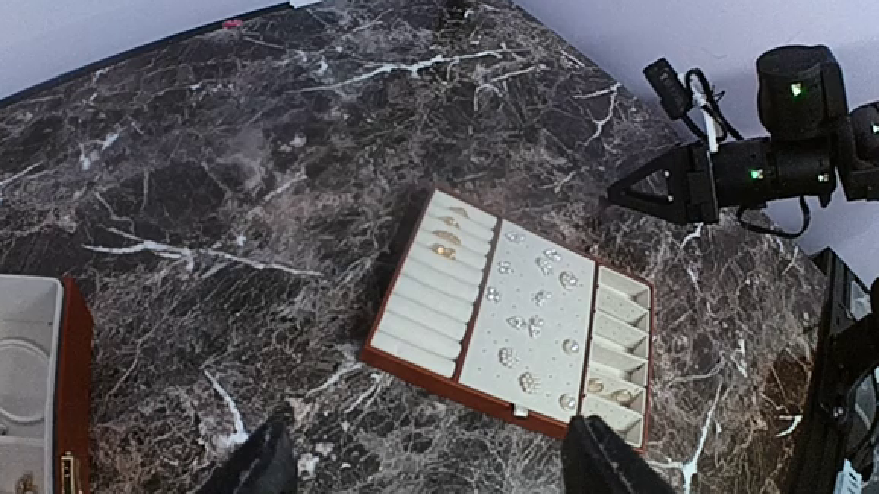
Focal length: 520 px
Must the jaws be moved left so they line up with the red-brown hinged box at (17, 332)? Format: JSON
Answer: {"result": true}
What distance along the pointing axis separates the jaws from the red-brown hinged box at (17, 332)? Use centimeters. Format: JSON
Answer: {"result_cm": 11.9}
